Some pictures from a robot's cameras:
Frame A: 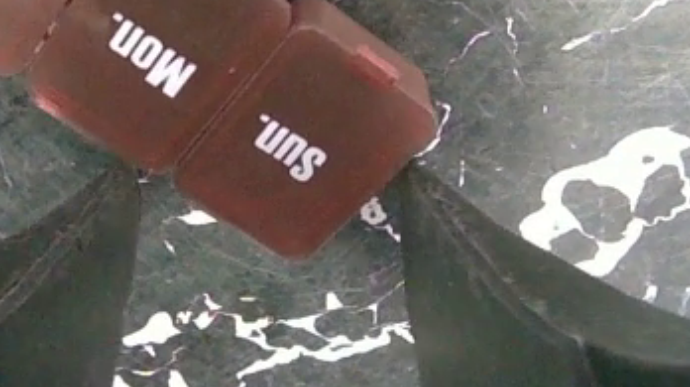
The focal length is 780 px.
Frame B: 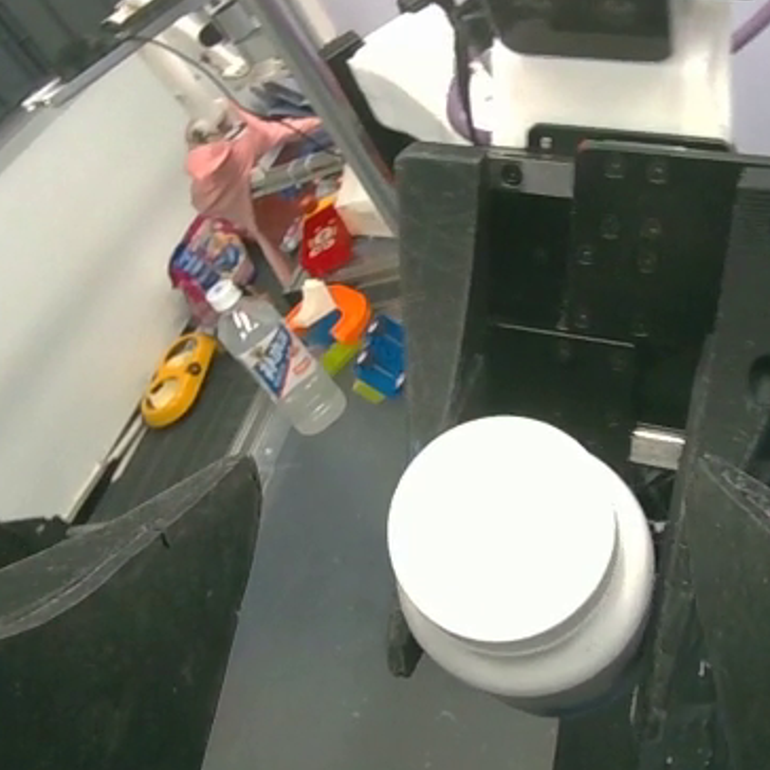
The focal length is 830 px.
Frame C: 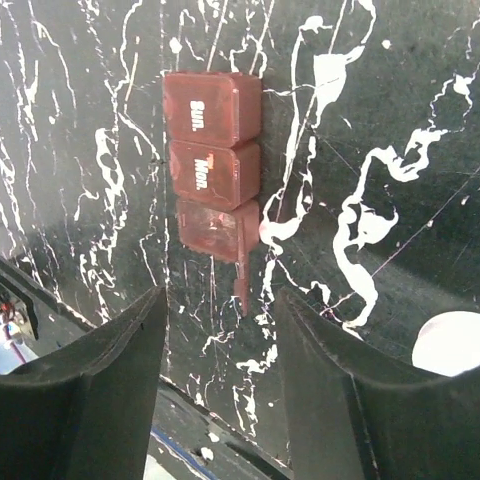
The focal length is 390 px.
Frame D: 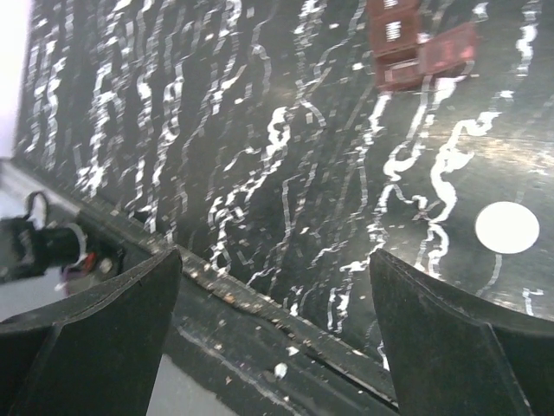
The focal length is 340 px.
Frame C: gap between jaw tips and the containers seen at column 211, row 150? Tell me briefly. About 6.4 centimeters straight-line.
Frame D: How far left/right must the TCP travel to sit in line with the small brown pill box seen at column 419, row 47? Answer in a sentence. That's 11.6 centimeters right.
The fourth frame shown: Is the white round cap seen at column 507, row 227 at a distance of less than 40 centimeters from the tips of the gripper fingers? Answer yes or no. yes
